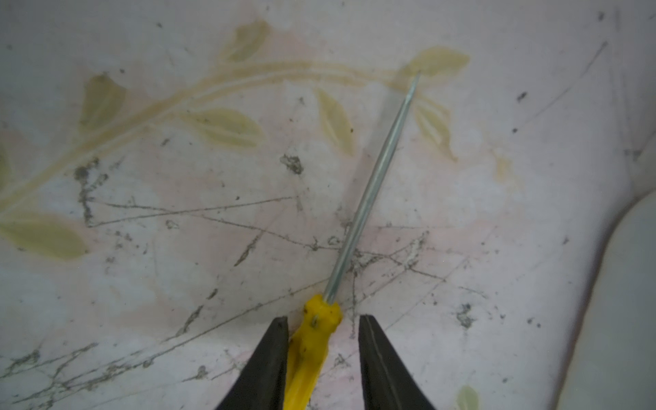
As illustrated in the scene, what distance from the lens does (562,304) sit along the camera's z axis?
0.12 m

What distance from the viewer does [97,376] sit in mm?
99

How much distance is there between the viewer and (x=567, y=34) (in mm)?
100

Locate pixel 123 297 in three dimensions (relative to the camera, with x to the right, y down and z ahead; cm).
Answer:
(-8.2, 3.8, 9.4)

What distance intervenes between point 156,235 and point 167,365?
0.183ft

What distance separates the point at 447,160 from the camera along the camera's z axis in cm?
10.2

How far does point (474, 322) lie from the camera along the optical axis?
11.8 centimetres

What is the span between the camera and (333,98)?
0.09m

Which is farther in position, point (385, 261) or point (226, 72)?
point (385, 261)

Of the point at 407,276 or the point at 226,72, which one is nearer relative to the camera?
the point at 226,72

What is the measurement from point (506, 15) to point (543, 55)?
0.02 m

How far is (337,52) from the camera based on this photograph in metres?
0.09

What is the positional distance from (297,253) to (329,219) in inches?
0.78

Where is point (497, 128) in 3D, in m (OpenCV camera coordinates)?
(0.078, -0.030, 0.103)

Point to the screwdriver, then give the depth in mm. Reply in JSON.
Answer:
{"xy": [349, 241], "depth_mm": 102}

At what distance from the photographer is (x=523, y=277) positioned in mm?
117

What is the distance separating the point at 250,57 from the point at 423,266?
112 millimetres
